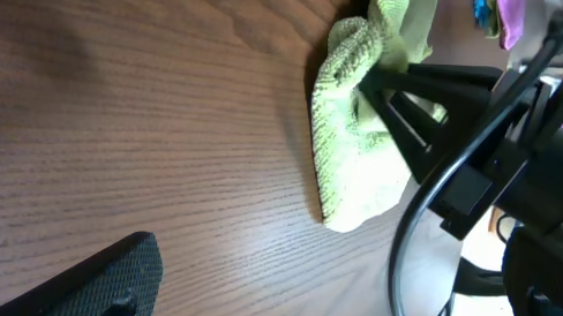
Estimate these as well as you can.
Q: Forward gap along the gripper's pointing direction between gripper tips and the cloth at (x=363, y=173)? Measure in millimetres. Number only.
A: 159
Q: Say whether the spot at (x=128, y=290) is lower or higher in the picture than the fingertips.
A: lower
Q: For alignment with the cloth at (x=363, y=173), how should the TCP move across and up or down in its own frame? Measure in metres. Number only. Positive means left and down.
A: -0.029, 0.088
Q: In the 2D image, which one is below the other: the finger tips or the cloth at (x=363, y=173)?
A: the finger tips
